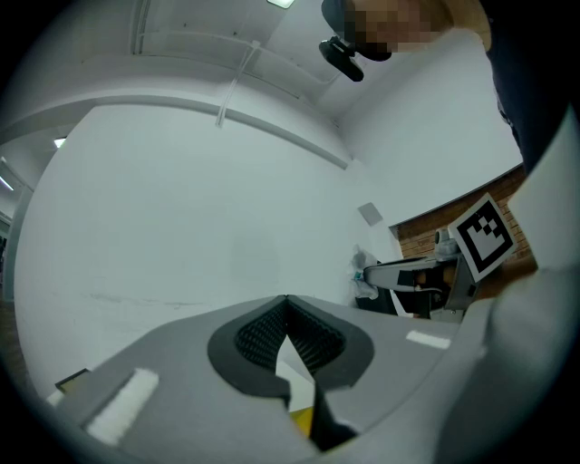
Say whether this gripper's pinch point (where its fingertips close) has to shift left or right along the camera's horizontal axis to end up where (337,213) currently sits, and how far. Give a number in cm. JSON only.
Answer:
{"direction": "right", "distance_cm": 35.5}

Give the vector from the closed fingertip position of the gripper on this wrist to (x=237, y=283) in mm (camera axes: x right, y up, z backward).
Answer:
(-201, -146, -375)

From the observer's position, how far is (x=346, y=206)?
1.09 meters

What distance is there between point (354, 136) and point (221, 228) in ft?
6.07

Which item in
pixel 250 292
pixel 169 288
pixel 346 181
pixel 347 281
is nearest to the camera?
pixel 169 288

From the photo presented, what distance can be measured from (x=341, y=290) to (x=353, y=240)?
40.5 cm

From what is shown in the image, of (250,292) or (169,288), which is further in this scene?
(250,292)

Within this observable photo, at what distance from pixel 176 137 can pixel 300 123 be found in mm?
1037

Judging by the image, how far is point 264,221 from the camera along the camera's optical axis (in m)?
0.63

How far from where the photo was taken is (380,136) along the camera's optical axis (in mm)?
1162

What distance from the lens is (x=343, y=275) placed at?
798 millimetres

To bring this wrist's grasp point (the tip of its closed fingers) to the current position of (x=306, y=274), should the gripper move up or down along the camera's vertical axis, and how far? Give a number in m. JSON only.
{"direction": "down", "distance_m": 0.162}

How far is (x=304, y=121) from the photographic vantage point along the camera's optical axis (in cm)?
115.2

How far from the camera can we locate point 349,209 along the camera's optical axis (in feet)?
3.57

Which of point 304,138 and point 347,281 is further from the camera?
point 304,138

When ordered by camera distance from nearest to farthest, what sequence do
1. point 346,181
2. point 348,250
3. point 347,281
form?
point 347,281 → point 348,250 → point 346,181

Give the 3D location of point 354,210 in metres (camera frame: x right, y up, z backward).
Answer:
(0.588, 0.181, -1.139)

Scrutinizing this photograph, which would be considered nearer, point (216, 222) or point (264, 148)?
point (216, 222)

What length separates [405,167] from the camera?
3.199 feet

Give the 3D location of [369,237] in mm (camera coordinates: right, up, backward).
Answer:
(730, -62, -1134)

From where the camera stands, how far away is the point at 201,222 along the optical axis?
1.582ft

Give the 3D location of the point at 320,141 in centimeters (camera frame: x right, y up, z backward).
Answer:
(29.8, 83.7, -113.4)

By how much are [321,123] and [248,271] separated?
1.78 meters

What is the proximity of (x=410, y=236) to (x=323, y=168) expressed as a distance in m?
1.02

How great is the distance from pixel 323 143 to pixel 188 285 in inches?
57.13

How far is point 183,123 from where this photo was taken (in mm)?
543

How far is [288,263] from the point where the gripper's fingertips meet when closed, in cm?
53.0
